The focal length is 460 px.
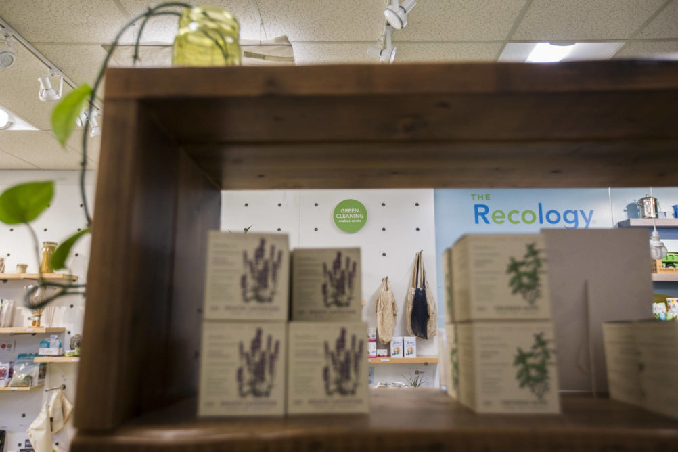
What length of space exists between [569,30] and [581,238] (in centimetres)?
219

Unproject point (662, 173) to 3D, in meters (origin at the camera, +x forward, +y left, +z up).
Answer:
(1.06, -0.75, 0.12)

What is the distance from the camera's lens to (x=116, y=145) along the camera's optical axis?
2.31 ft

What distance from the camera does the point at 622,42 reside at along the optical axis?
2.77 meters

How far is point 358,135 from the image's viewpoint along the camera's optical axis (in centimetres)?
85

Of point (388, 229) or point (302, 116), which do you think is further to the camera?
point (388, 229)

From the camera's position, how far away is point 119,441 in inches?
24.6

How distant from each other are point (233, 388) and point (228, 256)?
8.1 inches

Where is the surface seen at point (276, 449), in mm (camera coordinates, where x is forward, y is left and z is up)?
(623, 85, -302)

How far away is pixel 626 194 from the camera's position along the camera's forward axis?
495 cm

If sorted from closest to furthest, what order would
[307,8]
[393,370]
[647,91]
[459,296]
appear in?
[647,91], [459,296], [307,8], [393,370]

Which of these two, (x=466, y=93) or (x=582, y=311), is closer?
(x=466, y=93)

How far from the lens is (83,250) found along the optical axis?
17.1 feet

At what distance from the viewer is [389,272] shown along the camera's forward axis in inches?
190

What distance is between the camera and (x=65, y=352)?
479 cm

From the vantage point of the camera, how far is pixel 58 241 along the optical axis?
5108 mm

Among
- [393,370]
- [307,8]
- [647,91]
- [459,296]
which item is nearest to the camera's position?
[647,91]

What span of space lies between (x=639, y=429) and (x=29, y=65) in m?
3.61

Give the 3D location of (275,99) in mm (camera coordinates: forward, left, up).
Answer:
(715, 98, 196)

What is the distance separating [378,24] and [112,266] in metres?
2.34

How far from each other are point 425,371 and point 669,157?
4.04m

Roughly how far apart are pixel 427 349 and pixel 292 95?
171 inches
